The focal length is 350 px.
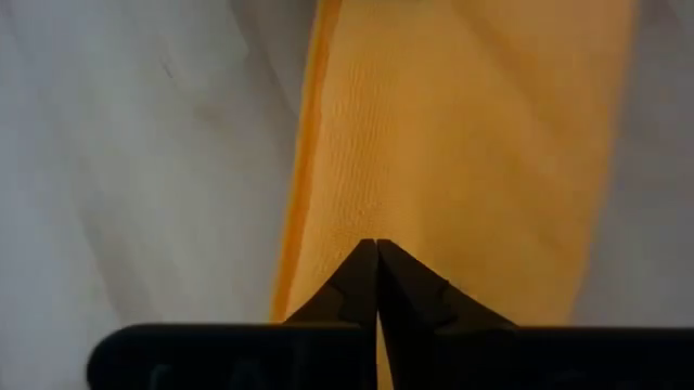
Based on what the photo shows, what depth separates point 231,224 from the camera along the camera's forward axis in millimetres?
171

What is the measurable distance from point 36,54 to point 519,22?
0.259 metres

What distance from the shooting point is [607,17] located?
0.421ft

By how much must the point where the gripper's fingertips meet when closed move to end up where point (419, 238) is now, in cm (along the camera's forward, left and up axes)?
(3.9, -1.9, 0.2)

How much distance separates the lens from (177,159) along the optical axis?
17.8 centimetres

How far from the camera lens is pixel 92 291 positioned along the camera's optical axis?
0.195 metres

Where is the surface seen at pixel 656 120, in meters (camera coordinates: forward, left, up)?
(0.126, -0.111, 0.028)

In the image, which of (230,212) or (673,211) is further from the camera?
(230,212)

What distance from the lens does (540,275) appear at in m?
0.137

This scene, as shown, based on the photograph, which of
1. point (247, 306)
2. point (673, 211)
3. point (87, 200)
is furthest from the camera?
point (87, 200)

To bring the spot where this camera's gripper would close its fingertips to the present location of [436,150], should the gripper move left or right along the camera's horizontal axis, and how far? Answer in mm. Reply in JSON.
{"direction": "right", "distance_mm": 26}

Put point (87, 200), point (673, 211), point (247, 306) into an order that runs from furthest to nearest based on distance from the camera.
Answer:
point (87, 200) > point (247, 306) > point (673, 211)

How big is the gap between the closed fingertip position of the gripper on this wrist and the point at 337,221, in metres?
0.048

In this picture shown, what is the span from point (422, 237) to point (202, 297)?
0.114 metres

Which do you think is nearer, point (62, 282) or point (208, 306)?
point (208, 306)

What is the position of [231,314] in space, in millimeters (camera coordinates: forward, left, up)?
(172, 58, -57)

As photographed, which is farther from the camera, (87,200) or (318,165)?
(87,200)

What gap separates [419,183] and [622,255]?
8.0 cm

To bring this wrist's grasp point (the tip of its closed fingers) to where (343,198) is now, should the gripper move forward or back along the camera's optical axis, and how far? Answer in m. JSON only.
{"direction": "forward", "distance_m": 0.044}

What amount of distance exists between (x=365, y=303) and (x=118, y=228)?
179 millimetres

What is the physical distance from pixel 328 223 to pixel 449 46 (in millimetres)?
90

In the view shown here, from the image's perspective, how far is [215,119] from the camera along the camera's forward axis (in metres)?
0.172

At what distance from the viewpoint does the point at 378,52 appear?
0.148 m

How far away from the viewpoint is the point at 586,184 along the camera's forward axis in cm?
13.3

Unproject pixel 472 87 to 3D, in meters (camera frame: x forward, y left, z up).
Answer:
(0.142, -0.050, 0.045)

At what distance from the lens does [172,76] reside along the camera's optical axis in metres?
0.178
